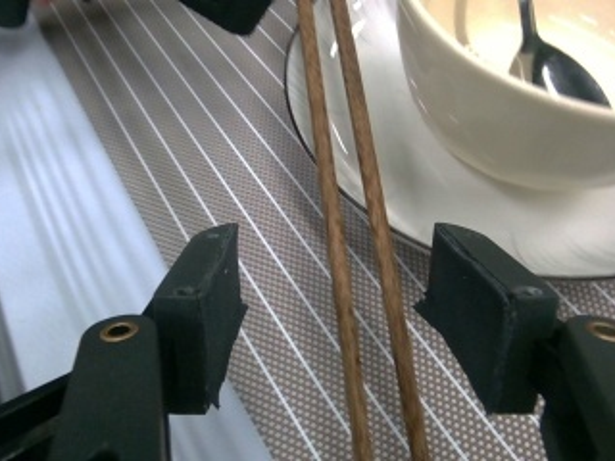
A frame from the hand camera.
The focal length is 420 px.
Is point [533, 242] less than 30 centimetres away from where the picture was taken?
yep
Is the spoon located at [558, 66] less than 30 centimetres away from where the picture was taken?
yep
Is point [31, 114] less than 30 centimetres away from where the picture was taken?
yep
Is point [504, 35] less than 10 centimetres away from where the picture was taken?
nope
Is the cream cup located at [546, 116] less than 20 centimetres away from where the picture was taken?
yep
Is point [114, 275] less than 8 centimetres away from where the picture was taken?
nope
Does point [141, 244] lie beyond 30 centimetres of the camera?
nope
